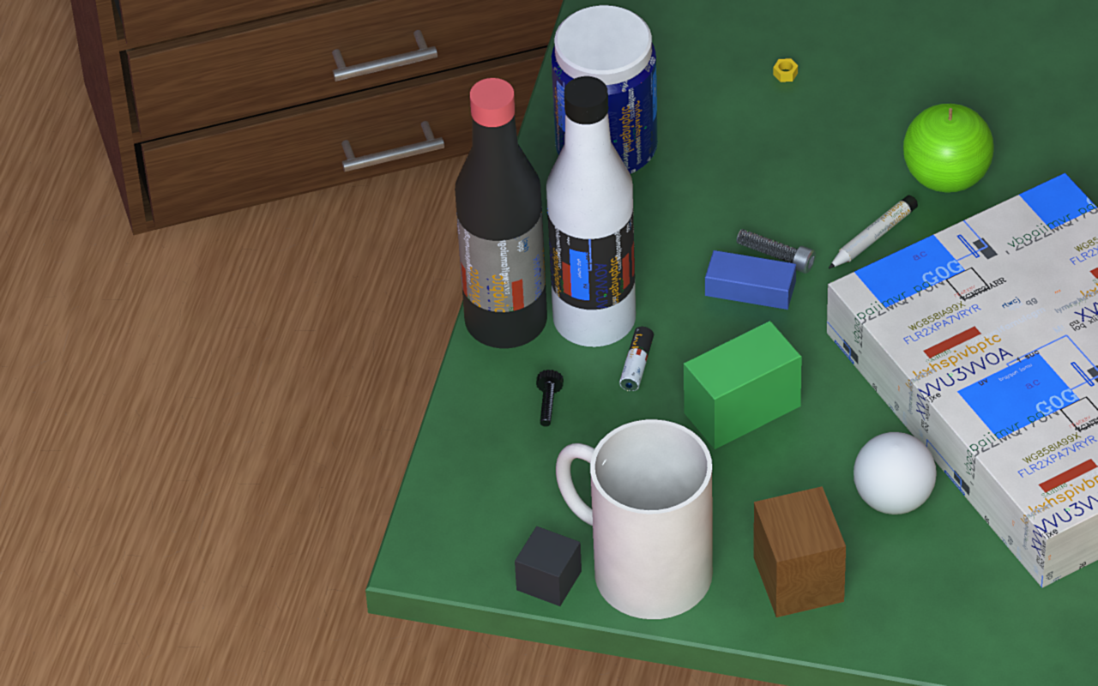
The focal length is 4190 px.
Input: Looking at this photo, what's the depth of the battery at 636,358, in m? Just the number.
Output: 2.98
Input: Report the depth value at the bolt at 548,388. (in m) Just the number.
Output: 2.96
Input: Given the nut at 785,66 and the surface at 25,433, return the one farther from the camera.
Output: surface at 25,433
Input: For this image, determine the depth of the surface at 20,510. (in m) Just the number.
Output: 3.92
